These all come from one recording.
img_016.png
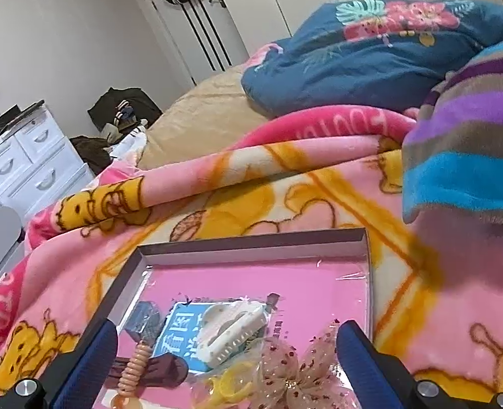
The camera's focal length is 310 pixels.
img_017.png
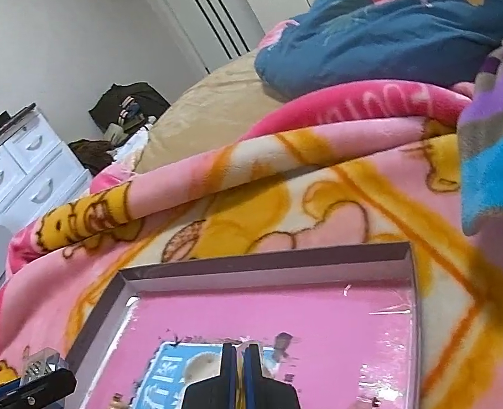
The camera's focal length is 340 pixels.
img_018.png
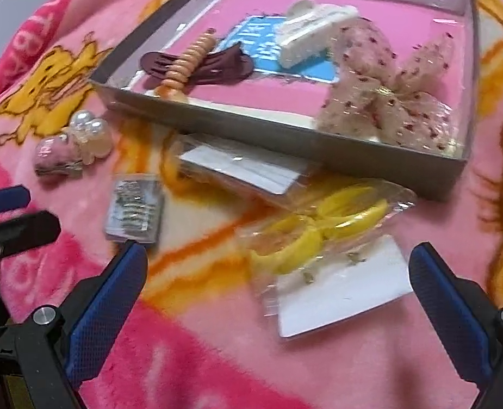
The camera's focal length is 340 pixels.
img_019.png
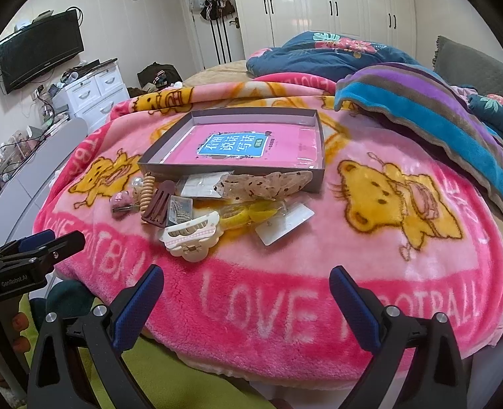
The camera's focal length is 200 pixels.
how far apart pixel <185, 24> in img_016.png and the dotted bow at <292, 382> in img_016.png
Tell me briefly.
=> 3.446 m
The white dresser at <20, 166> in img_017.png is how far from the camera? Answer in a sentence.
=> I'd estimate 1.258 m.
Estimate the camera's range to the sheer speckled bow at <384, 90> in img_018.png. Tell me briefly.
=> Depth: 0.187 m.
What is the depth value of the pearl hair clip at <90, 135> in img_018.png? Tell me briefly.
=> Roughly 0.244 m.
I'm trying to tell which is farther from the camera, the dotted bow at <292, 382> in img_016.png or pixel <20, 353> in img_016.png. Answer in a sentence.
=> My answer is pixel <20, 353> in img_016.png.
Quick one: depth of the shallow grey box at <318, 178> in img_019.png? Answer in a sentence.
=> I'd say 0.258 m.
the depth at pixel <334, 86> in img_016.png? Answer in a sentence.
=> That's 0.502 m.
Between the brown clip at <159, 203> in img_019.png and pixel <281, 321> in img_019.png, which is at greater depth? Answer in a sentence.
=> The brown clip at <159, 203> in img_019.png is further.
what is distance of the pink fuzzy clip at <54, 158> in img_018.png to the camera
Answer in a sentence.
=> The pink fuzzy clip at <54, 158> in img_018.png sits about 0.244 m away.
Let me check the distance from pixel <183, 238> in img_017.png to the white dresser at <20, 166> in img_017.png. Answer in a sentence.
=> It comes to 1.278 m.
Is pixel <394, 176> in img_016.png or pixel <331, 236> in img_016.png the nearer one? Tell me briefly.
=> Pixel <331, 236> in img_016.png.
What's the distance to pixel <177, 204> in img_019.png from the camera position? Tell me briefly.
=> Close to 0.254 m.
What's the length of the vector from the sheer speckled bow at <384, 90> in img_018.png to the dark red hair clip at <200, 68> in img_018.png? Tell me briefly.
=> ~0.158 m
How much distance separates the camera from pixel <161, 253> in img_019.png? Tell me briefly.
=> About 0.228 m from the camera.
